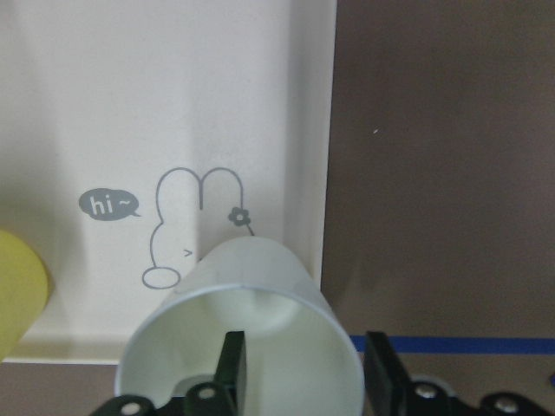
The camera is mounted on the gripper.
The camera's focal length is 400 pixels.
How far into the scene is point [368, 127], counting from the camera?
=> 19.1 cm
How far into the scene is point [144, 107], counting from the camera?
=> 18.5 cm
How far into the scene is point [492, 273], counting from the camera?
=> 21.0 cm
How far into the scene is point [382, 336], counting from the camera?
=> 15.1 cm
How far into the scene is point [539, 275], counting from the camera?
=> 21.1 cm
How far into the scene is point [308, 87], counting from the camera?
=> 18.3 cm
